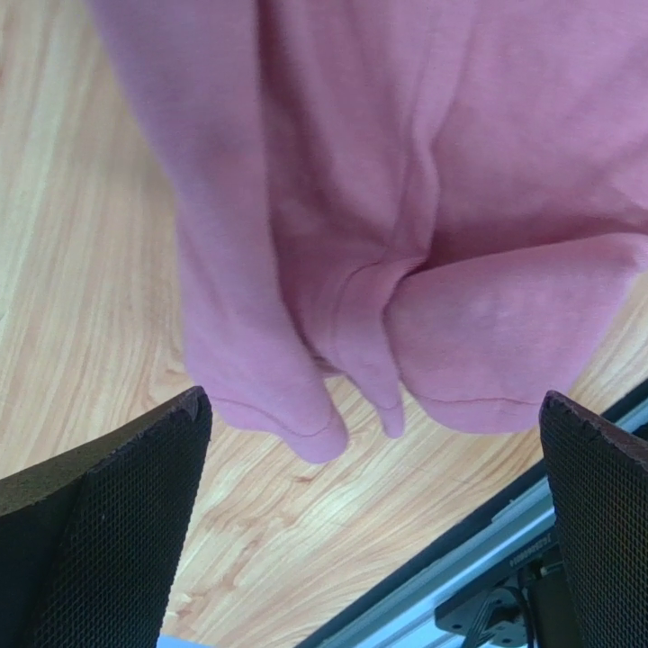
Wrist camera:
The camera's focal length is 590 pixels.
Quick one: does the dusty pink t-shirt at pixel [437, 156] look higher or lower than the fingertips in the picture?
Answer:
The dusty pink t-shirt at pixel [437, 156] is higher in the picture.
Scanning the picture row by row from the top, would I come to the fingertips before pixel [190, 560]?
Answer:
Yes.
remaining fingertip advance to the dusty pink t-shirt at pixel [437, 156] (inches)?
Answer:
Projected onto the approach axis, the distance from the fingertips to the dusty pink t-shirt comes to 3 inches.
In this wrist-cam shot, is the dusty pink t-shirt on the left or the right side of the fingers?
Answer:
Horizontally, the dusty pink t-shirt is offset from the gripper to the right.
